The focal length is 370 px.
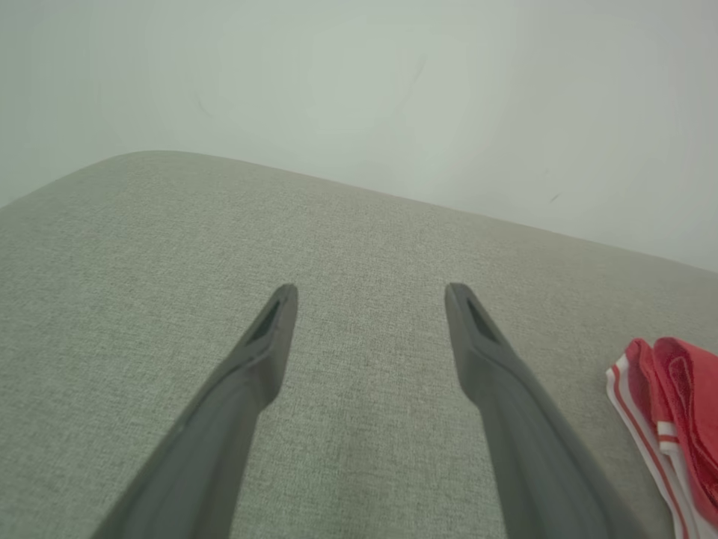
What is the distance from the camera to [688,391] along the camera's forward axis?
18.4 cm

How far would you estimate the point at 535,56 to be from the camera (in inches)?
19.42

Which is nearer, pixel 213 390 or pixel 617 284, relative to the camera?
pixel 213 390

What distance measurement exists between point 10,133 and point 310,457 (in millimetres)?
812

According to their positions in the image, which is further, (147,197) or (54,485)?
(147,197)

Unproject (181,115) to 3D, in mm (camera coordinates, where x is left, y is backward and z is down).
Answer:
(281, -580, -244)

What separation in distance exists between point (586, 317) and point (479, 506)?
19.2cm

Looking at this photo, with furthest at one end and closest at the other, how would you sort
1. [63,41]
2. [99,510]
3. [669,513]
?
[63,41] > [669,513] > [99,510]

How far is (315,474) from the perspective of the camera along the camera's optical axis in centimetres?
16.1

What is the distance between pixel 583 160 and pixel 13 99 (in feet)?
3.062

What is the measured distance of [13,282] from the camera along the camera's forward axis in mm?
227

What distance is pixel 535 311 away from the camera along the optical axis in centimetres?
27.6

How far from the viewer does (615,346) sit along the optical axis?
26.0 cm

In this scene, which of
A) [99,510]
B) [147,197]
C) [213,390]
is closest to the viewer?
[213,390]

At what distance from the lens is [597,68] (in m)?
0.492

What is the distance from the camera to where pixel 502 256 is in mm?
344

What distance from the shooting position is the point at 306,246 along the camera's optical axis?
11.62 inches

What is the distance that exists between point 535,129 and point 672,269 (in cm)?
26.9

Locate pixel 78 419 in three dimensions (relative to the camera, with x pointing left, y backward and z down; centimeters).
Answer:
(13.2, -16.4, 7.0)

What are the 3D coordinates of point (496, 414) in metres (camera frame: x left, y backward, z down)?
(-0.028, -0.070, 0.029)

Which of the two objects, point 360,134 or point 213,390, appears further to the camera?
point 360,134

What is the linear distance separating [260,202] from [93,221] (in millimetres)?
137

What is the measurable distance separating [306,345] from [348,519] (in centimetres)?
9.4
